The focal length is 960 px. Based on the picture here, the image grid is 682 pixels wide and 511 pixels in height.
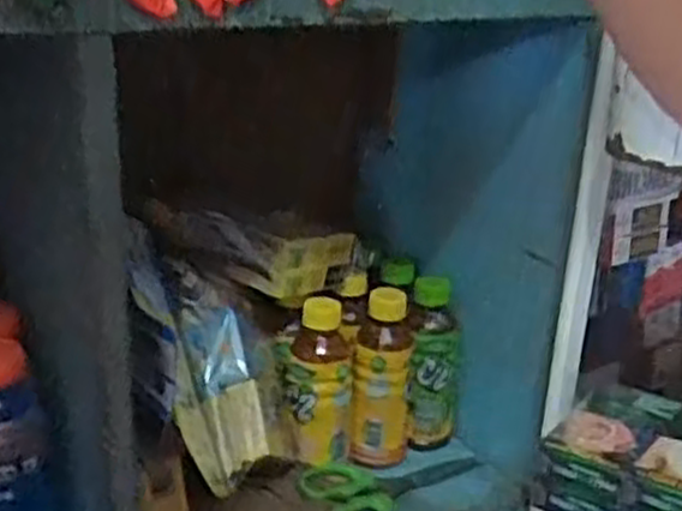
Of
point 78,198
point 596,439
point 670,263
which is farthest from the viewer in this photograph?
point 670,263

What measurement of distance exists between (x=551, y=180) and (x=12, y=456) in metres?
0.406

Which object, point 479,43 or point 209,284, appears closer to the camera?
point 479,43

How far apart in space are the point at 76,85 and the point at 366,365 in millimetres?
384

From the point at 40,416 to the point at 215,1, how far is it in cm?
26.8

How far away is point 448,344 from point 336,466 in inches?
5.50

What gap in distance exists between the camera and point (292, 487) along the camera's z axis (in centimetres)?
74.7

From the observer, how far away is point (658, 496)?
552 millimetres

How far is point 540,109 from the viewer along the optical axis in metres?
0.642

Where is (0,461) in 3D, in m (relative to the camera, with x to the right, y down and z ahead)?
(-0.204, 0.123, 0.571)

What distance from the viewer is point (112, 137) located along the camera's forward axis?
50.6 centimetres

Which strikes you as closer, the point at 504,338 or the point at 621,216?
the point at 621,216

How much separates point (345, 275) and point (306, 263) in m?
0.078

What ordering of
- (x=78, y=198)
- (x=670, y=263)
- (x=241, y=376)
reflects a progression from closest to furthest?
1. (x=78, y=198)
2. (x=241, y=376)
3. (x=670, y=263)

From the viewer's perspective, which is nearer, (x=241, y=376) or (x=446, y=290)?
(x=241, y=376)

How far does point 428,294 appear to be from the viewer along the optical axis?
814 mm

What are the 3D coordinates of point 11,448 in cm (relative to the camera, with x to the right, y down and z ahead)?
(-19.7, 11.5, 57.1)

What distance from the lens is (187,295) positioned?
717mm

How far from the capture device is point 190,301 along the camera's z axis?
2.361ft

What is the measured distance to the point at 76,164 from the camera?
0.520m

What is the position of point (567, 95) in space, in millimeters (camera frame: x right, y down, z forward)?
(142, -100, 606)

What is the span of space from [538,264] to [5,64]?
1.398 feet

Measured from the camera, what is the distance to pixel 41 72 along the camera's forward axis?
0.491m
